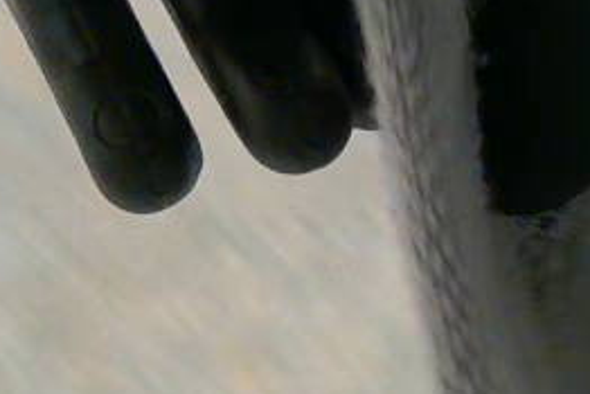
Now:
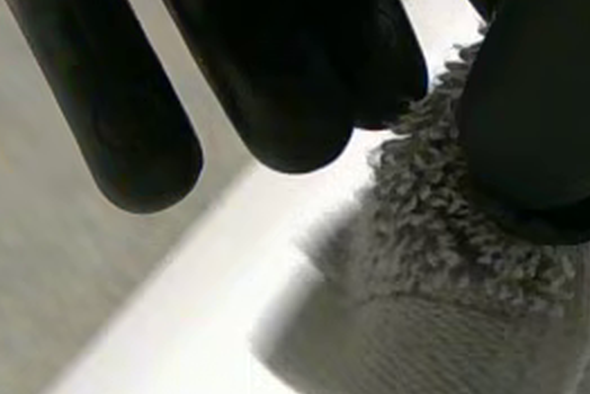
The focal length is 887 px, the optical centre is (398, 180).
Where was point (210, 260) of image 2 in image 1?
out of view
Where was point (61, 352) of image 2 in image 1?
out of view
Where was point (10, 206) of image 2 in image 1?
out of view
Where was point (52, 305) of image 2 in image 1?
out of view
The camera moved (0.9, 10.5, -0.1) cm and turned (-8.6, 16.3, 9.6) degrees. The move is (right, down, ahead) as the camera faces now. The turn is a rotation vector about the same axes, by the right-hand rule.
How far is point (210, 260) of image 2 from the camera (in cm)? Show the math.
In image 1: out of view, so can't triangulate
Depth by eye ≈ 59.9 cm
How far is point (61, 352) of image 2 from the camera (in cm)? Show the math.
In image 1: out of view, so can't triangulate
Depth by eye ≈ 64.9 cm
